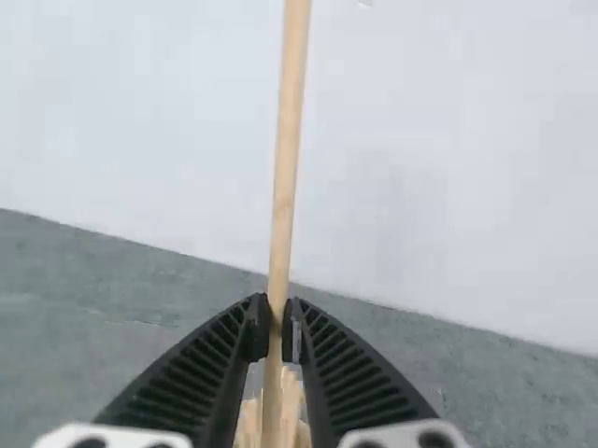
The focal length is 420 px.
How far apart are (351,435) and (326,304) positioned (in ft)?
1.569

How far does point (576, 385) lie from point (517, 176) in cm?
29.9

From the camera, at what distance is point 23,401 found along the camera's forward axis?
36.0 cm

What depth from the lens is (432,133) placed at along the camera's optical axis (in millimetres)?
438

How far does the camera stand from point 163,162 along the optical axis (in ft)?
1.600

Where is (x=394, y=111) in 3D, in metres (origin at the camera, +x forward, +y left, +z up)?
(0.427, -0.087, 0.114)

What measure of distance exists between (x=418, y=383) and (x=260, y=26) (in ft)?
1.359

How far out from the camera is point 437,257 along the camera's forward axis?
53.8 centimetres

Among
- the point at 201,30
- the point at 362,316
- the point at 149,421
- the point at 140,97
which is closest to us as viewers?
the point at 149,421

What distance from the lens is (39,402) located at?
36.2cm

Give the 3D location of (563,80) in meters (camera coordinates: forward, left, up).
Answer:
(0.394, -0.238, 0.134)

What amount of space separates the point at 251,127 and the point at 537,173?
0.311m

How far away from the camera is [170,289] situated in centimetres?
49.5

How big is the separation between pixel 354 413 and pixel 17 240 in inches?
21.11

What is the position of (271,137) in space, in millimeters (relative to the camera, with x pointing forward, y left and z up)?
(457, 40, 94)

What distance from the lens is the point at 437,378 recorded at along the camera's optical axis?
1.636ft

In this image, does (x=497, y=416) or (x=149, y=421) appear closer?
(x=149, y=421)

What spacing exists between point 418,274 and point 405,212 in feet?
0.343

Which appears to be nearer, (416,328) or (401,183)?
(401,183)

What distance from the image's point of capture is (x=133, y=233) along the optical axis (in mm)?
552

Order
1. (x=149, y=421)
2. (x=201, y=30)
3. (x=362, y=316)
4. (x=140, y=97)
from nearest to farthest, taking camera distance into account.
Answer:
(x=149, y=421), (x=201, y=30), (x=140, y=97), (x=362, y=316)

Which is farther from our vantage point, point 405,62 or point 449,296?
point 449,296

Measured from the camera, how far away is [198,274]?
52.5 centimetres
